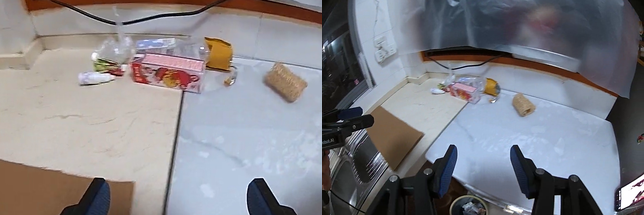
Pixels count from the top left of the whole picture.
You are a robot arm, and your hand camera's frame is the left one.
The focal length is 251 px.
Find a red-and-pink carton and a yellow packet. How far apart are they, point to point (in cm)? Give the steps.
Red-and-pink carton: pixel (167, 74), depth ~ 44.2 cm
Yellow packet: pixel (219, 54), depth ~ 46.6 cm
Offset across the image ~ 11.0 cm
Depth offset = 46.6 - 44.2 = 2.4 cm
Straight-line distance = sqrt(offset across the image**2 + depth offset**2) = sqrt(11.0**2 + 2.4**2) = 11.3 cm
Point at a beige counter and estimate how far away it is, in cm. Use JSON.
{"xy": [64, 124], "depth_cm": 40.6}
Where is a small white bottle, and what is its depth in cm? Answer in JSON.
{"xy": [92, 78], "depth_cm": 46.1}
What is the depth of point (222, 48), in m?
0.464
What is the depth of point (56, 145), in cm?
37.8
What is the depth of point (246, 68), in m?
0.509
